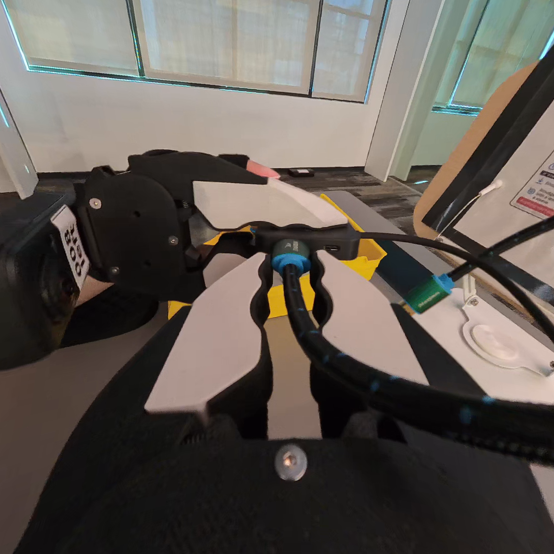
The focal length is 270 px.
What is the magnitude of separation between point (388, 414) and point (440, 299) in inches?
5.23

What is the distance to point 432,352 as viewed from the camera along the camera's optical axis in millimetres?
74

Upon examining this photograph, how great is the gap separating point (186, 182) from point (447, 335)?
0.419 metres

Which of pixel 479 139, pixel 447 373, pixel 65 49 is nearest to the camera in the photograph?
pixel 447 373

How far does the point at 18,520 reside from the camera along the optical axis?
230 millimetres

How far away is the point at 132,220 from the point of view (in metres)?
0.159

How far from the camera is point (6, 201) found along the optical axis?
2067 mm

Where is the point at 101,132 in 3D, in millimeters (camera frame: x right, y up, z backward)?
(-1398, 1177, -2302)

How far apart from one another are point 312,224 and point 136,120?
2.771 metres

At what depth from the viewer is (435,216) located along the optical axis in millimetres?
358

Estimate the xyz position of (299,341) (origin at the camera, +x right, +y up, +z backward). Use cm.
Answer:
(0.8, -2.0, -8.6)

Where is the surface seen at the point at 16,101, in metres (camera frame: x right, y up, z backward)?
(-1.806, 1.238, -2.034)

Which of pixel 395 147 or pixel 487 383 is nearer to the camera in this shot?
pixel 487 383

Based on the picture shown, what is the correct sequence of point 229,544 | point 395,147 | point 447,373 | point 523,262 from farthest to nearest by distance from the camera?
point 395,147 > point 523,262 > point 447,373 > point 229,544

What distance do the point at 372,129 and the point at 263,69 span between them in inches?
58.10

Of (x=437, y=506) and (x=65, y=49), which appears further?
(x=65, y=49)

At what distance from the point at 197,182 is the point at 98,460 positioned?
0.129 m

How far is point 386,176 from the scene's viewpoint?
319.3cm

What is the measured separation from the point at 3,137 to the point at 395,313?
107.25 inches

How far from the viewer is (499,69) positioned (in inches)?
135.89

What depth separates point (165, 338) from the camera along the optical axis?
85 millimetres

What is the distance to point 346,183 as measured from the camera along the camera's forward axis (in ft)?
10.050

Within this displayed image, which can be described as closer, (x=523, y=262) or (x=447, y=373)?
(x=447, y=373)
